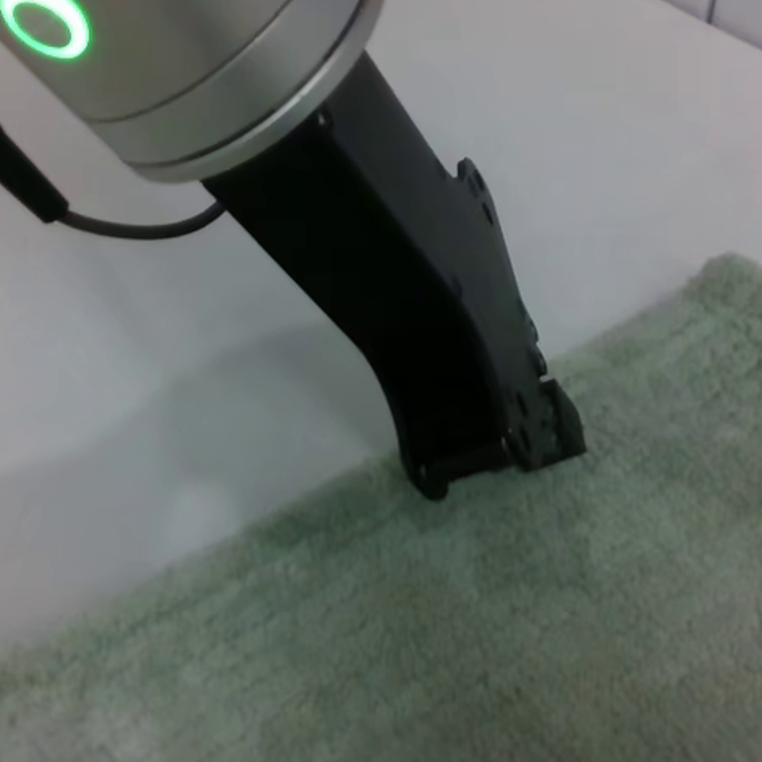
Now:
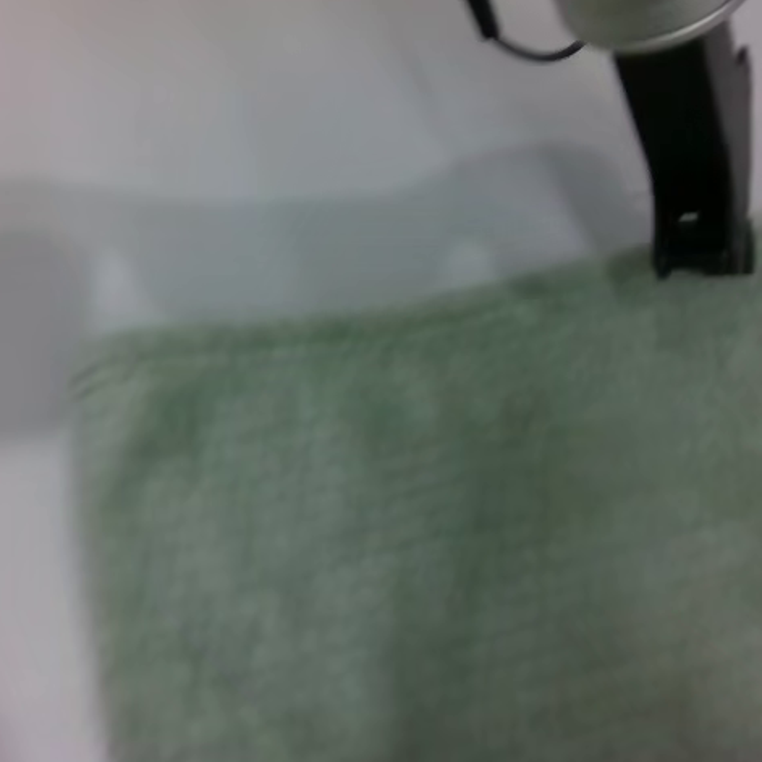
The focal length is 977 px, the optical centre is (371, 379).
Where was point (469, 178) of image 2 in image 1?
[193, 402]
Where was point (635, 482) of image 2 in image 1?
out of view
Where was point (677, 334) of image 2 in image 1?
[506, 538]
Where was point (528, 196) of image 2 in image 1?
[274, 404]
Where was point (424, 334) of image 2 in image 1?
[138, 645]
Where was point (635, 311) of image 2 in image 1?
[441, 522]
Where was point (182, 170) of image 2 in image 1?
out of view
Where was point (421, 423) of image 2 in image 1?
out of view
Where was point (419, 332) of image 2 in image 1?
[130, 645]
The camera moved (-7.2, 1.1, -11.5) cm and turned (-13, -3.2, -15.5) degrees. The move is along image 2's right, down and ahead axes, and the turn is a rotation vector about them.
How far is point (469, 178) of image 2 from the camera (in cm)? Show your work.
Same point in image 1: (193, 402)
Lens distortion: small
With the camera's turn undone = (193, 402) rotated by (13, 3.2, 15.5) degrees = (275, 139)
Parallax in x = 275 - 469 = -194 px
Pixels from centre = 275 - 371 = -96 px
Depth = (focal length * move right - pixels from centre * move ahead) / parallax = (977 * (-7.2) - (-96) * (-11.5)) / (-194) = (-7034.4 - 1104) / (-194) = -8138.4 / (-194) = 42.0 cm
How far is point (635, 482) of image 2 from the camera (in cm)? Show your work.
Same point in image 1: out of view, so can't triangulate
Depth by eye: about 34.4 cm
